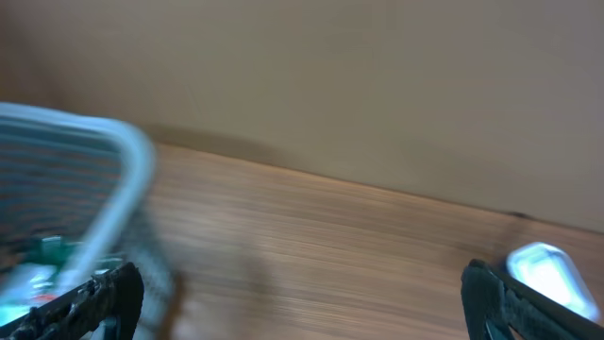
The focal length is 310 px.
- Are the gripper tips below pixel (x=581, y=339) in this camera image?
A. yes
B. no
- B
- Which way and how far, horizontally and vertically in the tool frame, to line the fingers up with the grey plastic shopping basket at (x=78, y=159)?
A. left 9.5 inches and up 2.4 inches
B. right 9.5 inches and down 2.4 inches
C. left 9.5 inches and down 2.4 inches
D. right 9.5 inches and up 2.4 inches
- C
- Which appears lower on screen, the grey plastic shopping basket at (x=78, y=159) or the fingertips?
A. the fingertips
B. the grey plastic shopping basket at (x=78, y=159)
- A
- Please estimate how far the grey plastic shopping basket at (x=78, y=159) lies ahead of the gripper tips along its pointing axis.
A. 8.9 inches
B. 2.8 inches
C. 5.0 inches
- A
